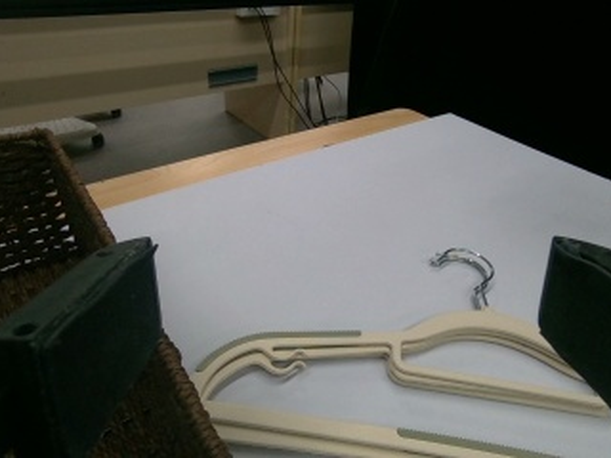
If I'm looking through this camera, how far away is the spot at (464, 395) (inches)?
Estimated at 11.3 in.
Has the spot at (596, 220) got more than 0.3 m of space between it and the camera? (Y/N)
Y
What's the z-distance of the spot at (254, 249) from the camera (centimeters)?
The spot at (254, 249) sits about 40.0 cm away.
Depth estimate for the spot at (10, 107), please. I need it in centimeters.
Roughly 123.3 cm.
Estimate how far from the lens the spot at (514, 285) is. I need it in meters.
0.382 m, roughly.
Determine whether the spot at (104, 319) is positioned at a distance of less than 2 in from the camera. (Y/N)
N
